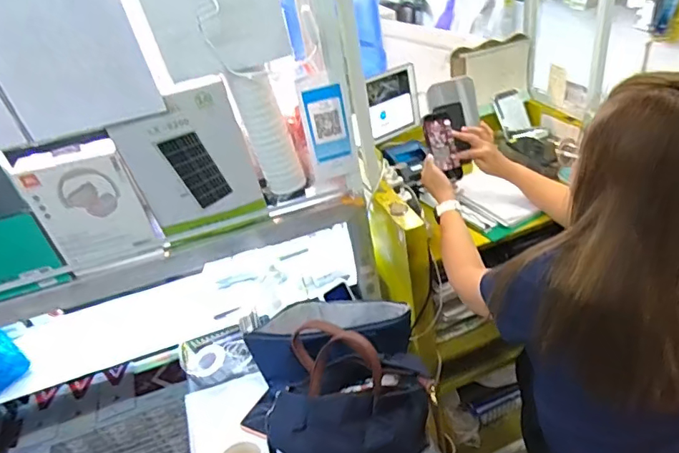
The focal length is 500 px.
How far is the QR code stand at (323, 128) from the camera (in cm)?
98.9
